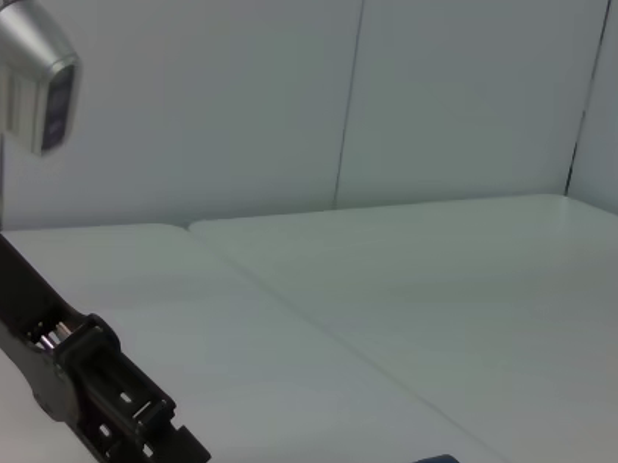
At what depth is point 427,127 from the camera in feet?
3.683

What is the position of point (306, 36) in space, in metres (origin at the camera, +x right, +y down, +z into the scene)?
(-0.002, -0.217, 0.983)

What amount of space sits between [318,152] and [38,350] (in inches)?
27.40

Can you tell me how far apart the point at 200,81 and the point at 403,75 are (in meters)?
0.268

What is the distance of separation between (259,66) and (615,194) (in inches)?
21.77

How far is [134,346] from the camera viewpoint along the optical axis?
2.173 ft

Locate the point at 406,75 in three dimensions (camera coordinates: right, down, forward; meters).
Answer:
(0.119, -0.190, 1.075)

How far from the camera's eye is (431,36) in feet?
3.517

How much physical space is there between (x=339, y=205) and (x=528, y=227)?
0.787 feet

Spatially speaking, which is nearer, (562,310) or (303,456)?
(303,456)

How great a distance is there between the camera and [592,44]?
1.205 m

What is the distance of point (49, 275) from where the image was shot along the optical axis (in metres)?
0.769

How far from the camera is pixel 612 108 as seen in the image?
1.204 metres

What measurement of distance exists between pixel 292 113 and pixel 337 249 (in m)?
0.178

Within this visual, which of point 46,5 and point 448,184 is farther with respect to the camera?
point 448,184

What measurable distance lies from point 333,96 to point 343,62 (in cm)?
4.1

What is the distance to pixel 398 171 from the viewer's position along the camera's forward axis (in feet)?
3.697

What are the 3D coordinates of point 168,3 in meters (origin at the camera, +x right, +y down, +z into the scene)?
(-0.140, -0.227, 0.888)

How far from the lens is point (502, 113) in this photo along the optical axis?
46.32 inches

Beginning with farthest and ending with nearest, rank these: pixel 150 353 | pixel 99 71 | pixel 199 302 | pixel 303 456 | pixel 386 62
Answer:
pixel 386 62 → pixel 99 71 → pixel 199 302 → pixel 150 353 → pixel 303 456

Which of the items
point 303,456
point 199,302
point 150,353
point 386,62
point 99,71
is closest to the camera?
point 303,456

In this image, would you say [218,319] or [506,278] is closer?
[218,319]

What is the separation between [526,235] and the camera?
1075mm
